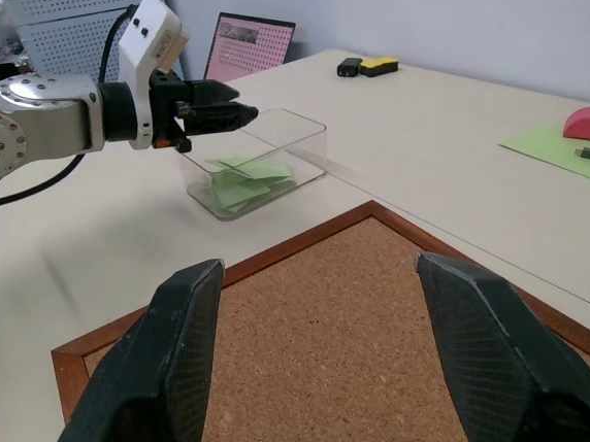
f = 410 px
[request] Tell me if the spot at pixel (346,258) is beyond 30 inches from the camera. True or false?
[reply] False
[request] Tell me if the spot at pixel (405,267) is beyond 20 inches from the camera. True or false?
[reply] False
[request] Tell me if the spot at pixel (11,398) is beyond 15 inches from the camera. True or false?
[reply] False
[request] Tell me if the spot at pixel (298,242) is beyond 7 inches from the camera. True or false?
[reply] True
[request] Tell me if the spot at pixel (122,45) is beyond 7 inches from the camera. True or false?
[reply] True
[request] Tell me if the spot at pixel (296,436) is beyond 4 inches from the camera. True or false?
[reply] True
